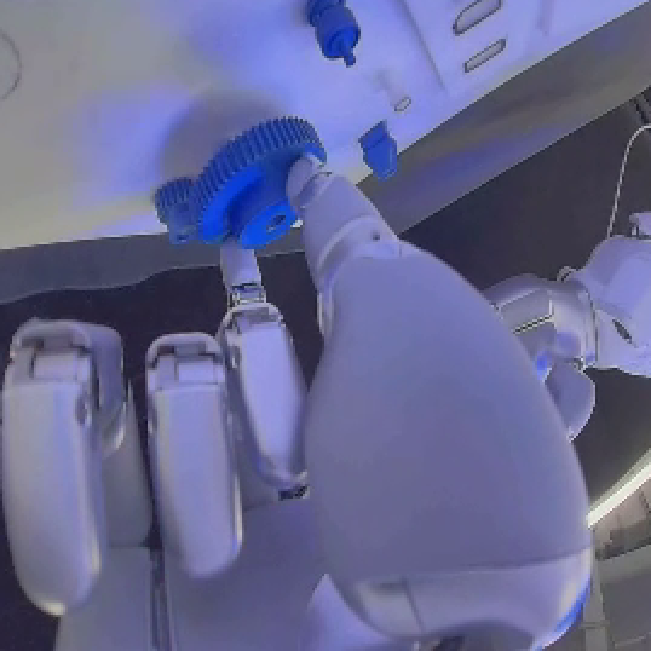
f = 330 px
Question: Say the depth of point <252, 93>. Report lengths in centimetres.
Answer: 11.4

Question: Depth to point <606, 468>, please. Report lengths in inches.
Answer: 36.4

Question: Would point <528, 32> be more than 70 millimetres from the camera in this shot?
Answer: yes

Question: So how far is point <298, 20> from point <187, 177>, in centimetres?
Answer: 8.5

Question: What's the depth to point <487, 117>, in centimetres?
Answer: 24.3

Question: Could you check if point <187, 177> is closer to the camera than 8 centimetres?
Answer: no

